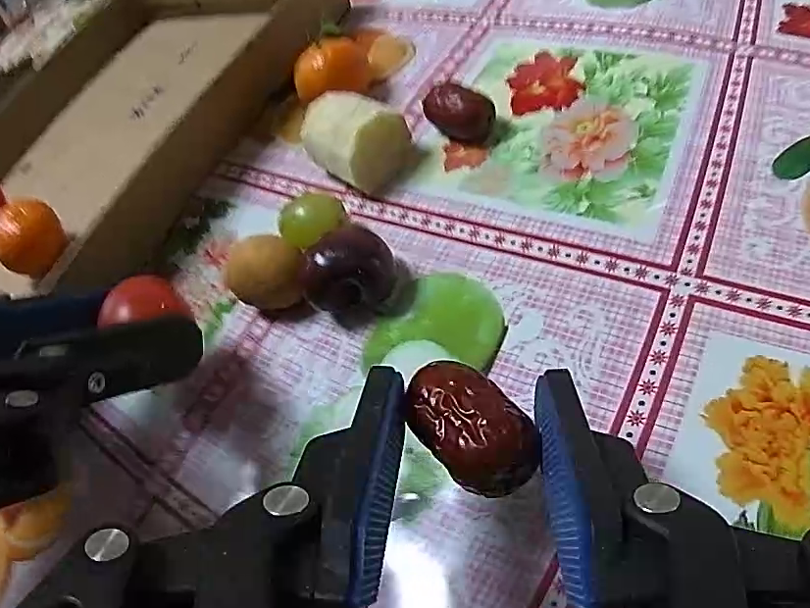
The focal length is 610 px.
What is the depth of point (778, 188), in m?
0.178
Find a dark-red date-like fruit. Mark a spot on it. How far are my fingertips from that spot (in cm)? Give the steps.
Where the fingertips would meet: pixel (469, 396), depth ≈ 12.9 cm
Dark-red date-like fruit: pixel (468, 424), depth ≈ 10.7 cm
Forward = object depth - fingertip depth = 10.7 - 12.9 = -2.2 cm
Right of the fingertips ≈ 0.0 cm
Down from the fingertips ≈ -0.1 cm
Straight-line distance = √(forward² + right² + down²) = √((-2.2)² + 0.0² + (-0.1)²) = 2.2 cm
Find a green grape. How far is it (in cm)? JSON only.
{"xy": [310, 216], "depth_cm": 19.7}
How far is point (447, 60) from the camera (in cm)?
26.7
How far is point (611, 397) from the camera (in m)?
0.150
